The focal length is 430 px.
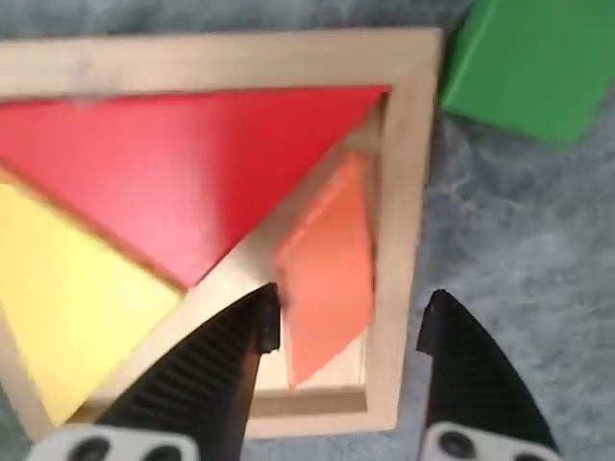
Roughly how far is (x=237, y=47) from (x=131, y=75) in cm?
2.4

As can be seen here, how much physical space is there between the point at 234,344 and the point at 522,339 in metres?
0.092

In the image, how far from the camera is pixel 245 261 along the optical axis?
0.403ft

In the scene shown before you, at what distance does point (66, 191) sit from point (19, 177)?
1.1cm

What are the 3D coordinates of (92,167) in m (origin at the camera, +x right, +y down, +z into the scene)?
(-0.052, -0.015, 0.101)

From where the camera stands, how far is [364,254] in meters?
0.116

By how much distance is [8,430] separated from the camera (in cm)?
15.7

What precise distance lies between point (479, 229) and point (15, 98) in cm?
11.7

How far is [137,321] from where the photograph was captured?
0.400 ft

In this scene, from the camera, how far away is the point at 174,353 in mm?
96

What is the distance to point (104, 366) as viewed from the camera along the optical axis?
5.12 inches

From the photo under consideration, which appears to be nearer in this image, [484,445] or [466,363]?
[484,445]

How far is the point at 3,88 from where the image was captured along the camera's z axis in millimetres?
93

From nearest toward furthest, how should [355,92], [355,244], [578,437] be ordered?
[355,92], [355,244], [578,437]

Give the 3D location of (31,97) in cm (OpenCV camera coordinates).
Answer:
(-6.2, -2.9, 9.5)

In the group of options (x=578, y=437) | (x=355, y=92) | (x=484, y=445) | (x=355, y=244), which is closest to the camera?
(x=484, y=445)

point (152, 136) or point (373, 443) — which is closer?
point (152, 136)

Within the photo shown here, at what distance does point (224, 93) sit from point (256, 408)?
0.338 ft

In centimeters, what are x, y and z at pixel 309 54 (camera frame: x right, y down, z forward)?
(-0.1, -3.7, 9.0)

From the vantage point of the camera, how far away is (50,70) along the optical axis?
0.092m

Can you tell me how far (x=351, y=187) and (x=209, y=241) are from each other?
0.038 m

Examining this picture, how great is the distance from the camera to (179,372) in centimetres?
9.1

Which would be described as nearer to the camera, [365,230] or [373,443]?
[365,230]
